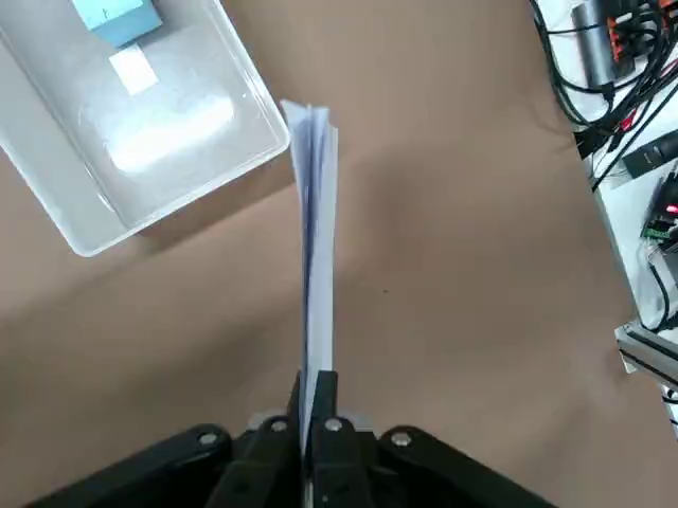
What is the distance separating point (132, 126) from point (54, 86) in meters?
0.092

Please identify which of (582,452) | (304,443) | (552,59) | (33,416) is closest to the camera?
(304,443)

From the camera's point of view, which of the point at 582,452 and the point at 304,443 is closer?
the point at 304,443

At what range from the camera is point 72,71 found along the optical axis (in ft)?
1.495

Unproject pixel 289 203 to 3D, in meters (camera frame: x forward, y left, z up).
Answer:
(0.503, 0.062, 0.069)

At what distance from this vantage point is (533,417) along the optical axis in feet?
1.927

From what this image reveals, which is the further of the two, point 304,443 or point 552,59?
point 552,59

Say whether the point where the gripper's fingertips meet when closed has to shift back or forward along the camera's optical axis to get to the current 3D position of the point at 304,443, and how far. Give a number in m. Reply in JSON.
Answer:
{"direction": "back", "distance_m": 0.038}

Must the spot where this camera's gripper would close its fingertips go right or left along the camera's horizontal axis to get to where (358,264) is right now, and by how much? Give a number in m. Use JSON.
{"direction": "right", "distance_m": 0.031}

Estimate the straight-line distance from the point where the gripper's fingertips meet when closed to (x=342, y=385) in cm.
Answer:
41.8

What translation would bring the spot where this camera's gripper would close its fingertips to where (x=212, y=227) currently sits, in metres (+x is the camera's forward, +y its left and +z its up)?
(0.346, 0.149, 0.091)

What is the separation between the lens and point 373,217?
514 millimetres

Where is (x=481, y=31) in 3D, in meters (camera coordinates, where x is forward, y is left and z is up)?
(0.479, -0.165, 0.269)

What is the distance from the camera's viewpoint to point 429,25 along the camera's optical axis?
474 millimetres

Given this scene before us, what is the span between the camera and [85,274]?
19.79 inches

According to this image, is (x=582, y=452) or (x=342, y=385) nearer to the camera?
(x=342, y=385)

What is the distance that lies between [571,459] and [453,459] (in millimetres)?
654

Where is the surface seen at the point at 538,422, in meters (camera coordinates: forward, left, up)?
(0.590, -0.286, -0.236)

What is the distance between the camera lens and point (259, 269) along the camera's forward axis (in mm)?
516

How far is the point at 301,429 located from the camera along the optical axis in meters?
0.117

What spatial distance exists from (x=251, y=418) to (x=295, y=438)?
489 millimetres

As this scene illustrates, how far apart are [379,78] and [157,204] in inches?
11.99

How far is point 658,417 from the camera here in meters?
0.603

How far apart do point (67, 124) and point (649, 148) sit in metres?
0.708

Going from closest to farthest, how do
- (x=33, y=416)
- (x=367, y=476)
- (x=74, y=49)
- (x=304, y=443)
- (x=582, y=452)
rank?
(x=367, y=476), (x=304, y=443), (x=74, y=49), (x=33, y=416), (x=582, y=452)

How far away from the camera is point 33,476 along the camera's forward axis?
551 mm

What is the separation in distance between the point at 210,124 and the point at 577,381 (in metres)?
0.601
